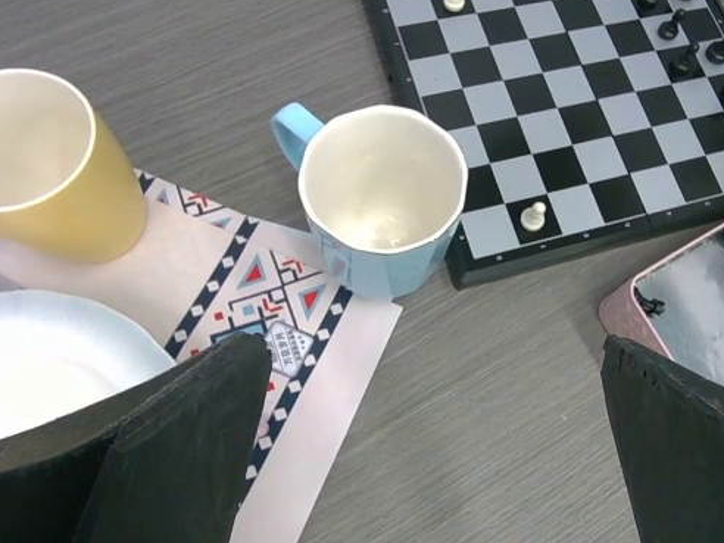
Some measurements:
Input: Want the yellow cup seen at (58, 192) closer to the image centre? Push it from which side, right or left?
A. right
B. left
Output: B
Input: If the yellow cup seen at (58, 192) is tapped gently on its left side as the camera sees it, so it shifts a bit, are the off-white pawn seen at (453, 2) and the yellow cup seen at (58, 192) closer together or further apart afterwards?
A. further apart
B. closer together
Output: B
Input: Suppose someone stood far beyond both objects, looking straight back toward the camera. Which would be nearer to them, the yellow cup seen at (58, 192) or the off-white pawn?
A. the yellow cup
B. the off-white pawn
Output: B
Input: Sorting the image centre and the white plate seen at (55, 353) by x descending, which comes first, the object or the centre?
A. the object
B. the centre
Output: B
